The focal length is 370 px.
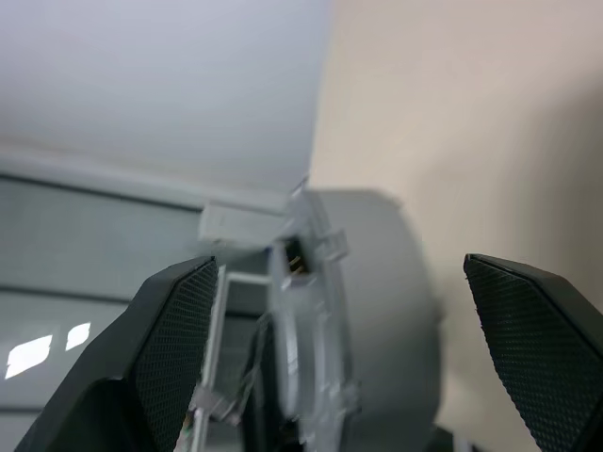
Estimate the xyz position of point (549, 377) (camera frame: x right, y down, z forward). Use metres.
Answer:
(0.046, 0.028, 0.068)

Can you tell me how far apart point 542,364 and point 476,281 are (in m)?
0.028

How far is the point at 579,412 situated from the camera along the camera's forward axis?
0.204ft

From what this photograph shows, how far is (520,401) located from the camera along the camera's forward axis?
77 millimetres

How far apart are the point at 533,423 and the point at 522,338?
0.016 meters

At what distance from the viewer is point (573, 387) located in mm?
63

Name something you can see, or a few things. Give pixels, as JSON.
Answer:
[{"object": "lid", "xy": [300, 330]}]

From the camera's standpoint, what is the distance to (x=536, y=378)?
0.235 feet

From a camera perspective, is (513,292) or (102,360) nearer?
(102,360)

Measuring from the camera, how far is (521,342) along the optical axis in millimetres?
76

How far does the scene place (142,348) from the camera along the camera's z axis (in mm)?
59

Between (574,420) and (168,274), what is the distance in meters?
0.081

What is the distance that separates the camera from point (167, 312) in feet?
0.225

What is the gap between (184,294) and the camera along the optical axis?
77mm

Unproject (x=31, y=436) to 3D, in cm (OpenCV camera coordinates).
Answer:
(-3.7, 2.9, 5.1)
